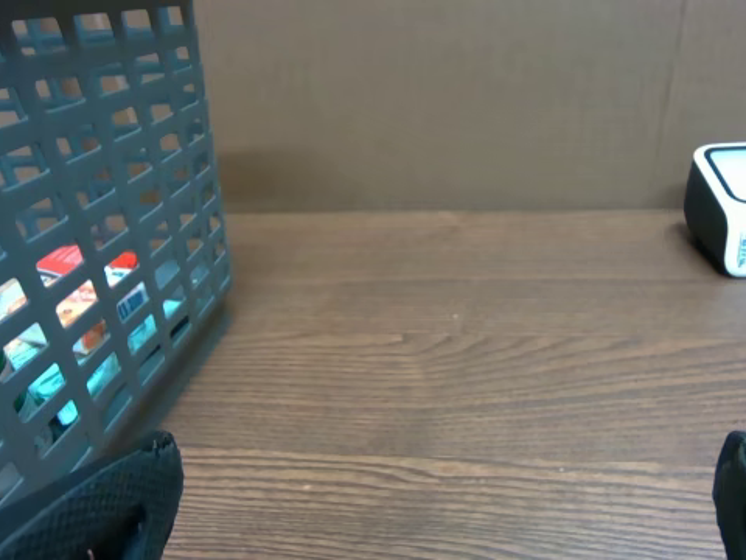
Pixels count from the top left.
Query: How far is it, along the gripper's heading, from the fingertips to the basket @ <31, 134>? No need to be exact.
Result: approximately 15 centimetres
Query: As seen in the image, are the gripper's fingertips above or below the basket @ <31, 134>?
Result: below
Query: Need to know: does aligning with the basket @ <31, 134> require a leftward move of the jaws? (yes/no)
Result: yes
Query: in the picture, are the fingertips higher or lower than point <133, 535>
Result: higher
